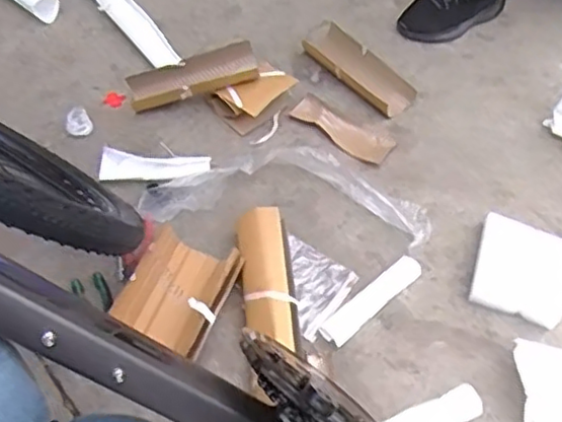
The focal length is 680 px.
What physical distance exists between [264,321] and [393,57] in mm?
724

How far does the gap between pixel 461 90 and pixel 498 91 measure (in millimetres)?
84

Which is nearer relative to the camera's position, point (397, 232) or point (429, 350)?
point (429, 350)

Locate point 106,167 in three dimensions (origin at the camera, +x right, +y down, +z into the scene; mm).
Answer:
(-320, -79, 1232)

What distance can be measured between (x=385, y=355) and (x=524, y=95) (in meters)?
0.709

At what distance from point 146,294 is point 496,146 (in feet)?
2.496

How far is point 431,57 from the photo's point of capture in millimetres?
1523

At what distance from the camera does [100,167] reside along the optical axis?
1226 millimetres

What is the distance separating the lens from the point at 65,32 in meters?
1.475

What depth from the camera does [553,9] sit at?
5.390 feet

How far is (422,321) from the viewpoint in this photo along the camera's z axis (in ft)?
3.687

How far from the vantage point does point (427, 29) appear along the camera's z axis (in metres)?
1.548

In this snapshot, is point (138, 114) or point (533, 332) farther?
point (138, 114)

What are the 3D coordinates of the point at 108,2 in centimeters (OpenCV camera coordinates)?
(-37.2, -45.0, 145.0)

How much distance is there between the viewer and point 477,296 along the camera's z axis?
3.777ft

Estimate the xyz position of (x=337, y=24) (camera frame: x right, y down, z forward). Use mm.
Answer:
(127, -419, 1539)

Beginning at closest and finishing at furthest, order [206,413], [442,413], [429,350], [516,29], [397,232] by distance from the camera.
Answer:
1. [206,413]
2. [442,413]
3. [429,350]
4. [397,232]
5. [516,29]

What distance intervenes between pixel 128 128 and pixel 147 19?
0.938 feet

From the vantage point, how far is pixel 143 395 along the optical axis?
1.787ft

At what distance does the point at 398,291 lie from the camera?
3.762ft

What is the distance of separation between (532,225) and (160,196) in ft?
2.228

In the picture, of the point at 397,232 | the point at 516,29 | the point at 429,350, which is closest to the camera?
the point at 429,350

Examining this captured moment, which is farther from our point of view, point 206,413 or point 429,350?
point 429,350
